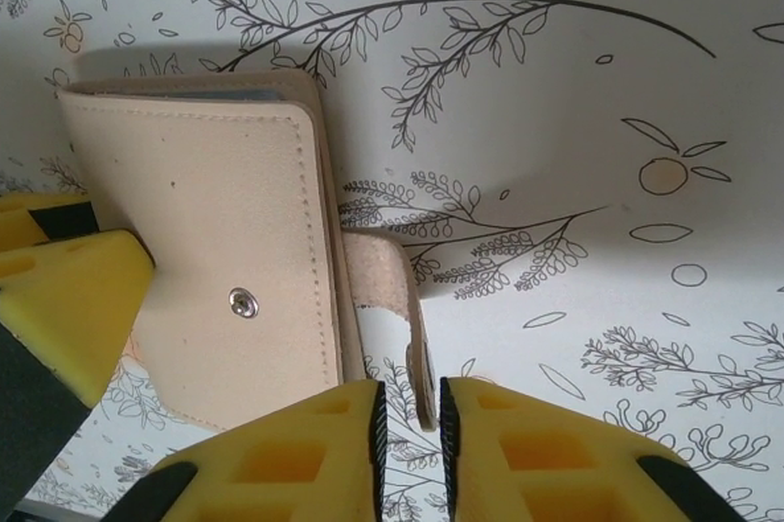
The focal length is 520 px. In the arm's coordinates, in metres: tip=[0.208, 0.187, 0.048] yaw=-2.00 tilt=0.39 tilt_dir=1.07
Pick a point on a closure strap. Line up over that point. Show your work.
Closure strap: at (393, 304)
Where the gripper would land: (471, 289)
Gap right in the picture ≈ -0.020 m
Gap up in the picture ≈ -0.008 m
Picture right, in the arm's axes = (cos(yaw), sin(yaw)) = (cos(-2.00), sin(-2.00)) = (-0.416, -0.909)
Picture up, in the arm's axes = (-sin(yaw), cos(yaw)) = (0.909, -0.416)
Move = gap right × picture right + gap up × picture up = -0.020 × (-0.416, -0.909) + (-0.008) × (0.909, -0.416) = (0.001, 0.022) m
New position = tip + move = (0.208, 0.187) + (0.001, 0.022) = (0.209, 0.209) m
Distance to move = √(0.001² + 0.022²) = 0.022 m
Lined up before moving (within 0.02 m)? 0.022 ≥ 0.02, so no
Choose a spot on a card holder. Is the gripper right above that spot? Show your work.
Card holder: at (212, 245)
Where the gripper would land: (471, 289)
Gap right in the picture ≈ -0.061 m
Gap up in the picture ≈ 0.011 m
Picture right, in the arm's axes = (cos(yaw), sin(yaw)) = (cos(-2.00), sin(-2.00)) = (-0.416, -0.909)
Picture up, in the arm's axes = (-sin(yaw), cos(yaw)) = (0.909, -0.416)
Move = gap right × picture right + gap up × picture up = -0.061 × (-0.416, -0.909) + 0.011 × (0.909, -0.416) = (0.035, 0.051) m
New position = tip + move = (0.208, 0.187) + (0.035, 0.051) = (0.243, 0.238) m
Distance to move = √(0.035² + 0.051²) = 0.062 m
Lined up (within 0.02 m)? 0.062 ≥ 0.02, so no
